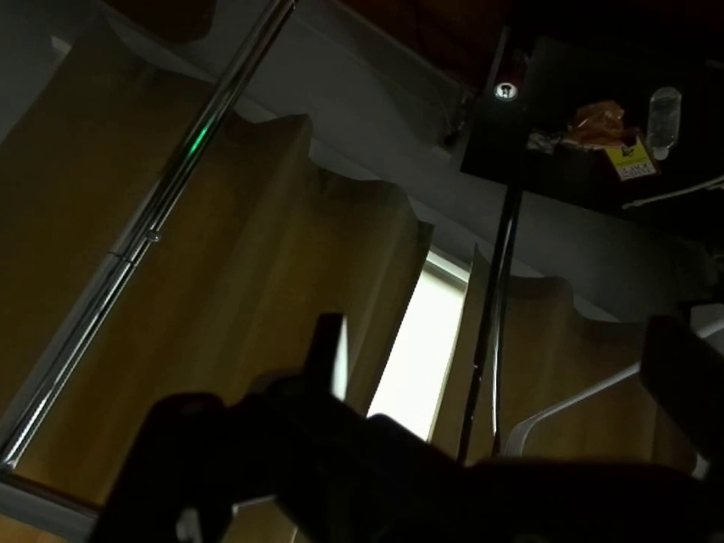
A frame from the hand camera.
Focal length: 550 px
<question>Is point 145,338 at less than 0.73 metres from the camera?
1: No
2: Yes</question>
<answer>1: No</answer>
<question>What's the depth of point 362,208 in this frame?
1: 2.3 metres
2: 1.4 metres</question>
<answer>2: 1.4 metres</answer>
<question>Identify the one closer to the camera: point 631,416 or point 667,110.
1: point 631,416
2: point 667,110</question>
<answer>2: point 667,110</answer>
<question>Identify the one closer to the camera: point 602,406 or point 259,233.
1: point 602,406
2: point 259,233</question>
<answer>2: point 259,233</answer>
